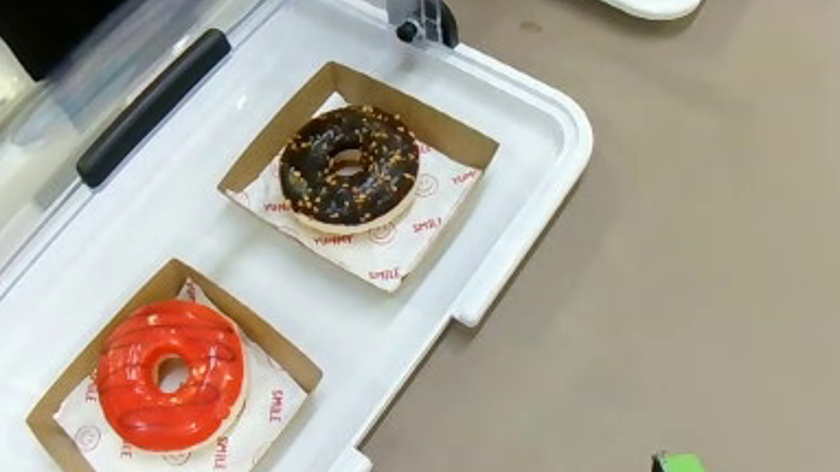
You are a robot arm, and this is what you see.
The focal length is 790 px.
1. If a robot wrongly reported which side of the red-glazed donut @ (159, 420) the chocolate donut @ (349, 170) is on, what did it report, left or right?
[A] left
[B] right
[A] left
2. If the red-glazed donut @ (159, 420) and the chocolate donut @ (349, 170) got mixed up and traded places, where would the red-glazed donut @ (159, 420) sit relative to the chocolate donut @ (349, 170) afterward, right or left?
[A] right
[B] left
[A] right
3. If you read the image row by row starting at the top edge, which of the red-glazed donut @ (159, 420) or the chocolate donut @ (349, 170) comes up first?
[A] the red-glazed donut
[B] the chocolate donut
[B] the chocolate donut
